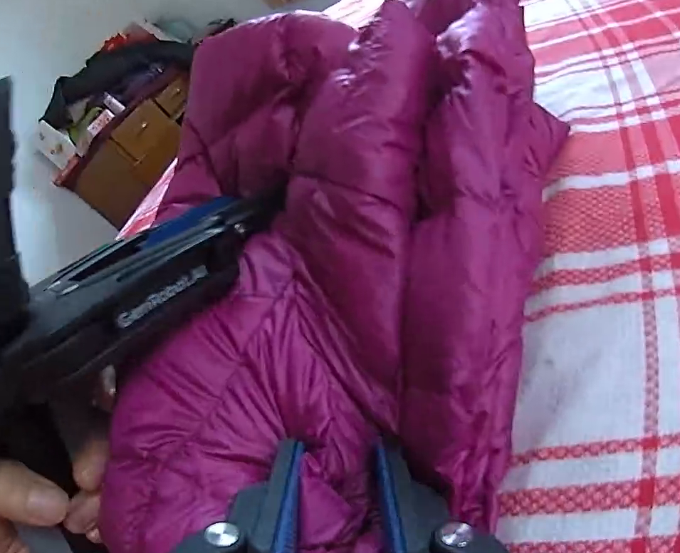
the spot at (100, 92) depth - 164 centimeters.
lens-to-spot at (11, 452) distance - 11 centimeters.
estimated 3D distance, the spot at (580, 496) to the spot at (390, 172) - 9 centimeters.
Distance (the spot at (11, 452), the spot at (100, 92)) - 202 centimeters.
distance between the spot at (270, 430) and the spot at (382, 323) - 4 centimeters.
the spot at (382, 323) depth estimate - 11 centimeters.
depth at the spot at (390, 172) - 12 centimeters.
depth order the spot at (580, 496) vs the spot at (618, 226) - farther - The spot at (618, 226).
